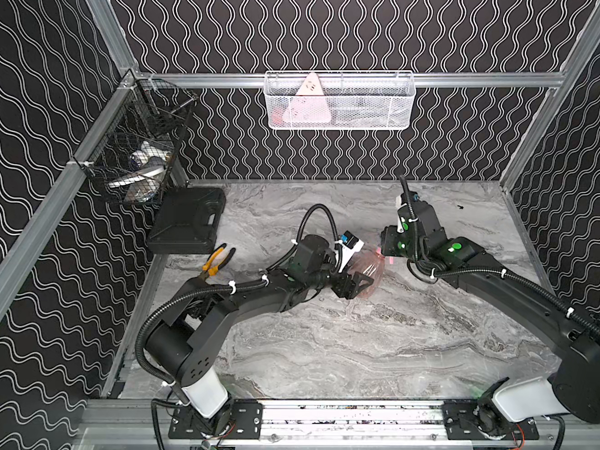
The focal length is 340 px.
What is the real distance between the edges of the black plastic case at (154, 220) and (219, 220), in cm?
19.4
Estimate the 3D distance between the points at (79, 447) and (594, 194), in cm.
132.0
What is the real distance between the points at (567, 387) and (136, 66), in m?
1.158
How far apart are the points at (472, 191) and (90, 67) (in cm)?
117.8
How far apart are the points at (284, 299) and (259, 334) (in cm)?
29.2
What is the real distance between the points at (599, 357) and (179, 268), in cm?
96.9
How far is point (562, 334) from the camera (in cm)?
44.4
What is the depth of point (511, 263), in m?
1.020
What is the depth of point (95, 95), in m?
0.815
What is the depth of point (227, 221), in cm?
112.2
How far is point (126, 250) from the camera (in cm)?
93.2
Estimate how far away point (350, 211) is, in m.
1.142
